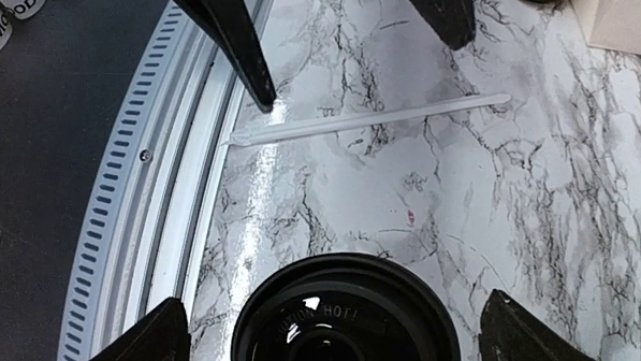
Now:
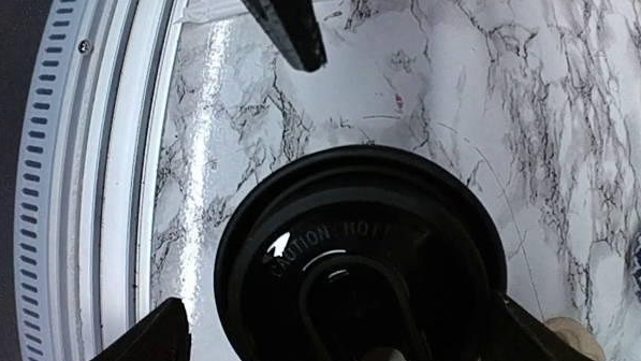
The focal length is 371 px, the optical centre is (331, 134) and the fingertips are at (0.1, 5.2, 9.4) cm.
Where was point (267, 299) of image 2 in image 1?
[264, 359]
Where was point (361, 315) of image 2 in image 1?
out of view
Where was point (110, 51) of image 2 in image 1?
[166, 162]
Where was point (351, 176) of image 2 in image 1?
[339, 274]
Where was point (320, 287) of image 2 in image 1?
[305, 350]
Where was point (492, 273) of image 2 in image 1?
[443, 359]
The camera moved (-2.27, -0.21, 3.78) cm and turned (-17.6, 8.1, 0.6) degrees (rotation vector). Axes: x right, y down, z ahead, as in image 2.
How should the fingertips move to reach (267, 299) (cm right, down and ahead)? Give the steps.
In image 1: (264, 359)
Lens distortion: too large to triangulate
Depth: about 9.0 cm
Right of the camera: about -1.7 cm
Down from the camera: about 4.3 cm
Offset = (right, down, depth) - fingertips = (-1.7, 4.3, 9.0) - (0.1, 5.2, 9.4) = (-1.8, -0.9, -0.4) cm
Between the fingers? yes
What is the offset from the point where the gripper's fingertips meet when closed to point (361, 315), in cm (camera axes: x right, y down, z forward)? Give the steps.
In image 1: out of view, so can't triangulate
Depth: about 8.8 cm
Right of the camera: about 0.8 cm
Down from the camera: about 4.7 cm
Offset = (right, down, depth) - fingertips = (0.8, 4.7, 8.8) - (0.1, 5.2, 9.4) = (0.7, -0.5, -0.6) cm
Between the fingers? yes
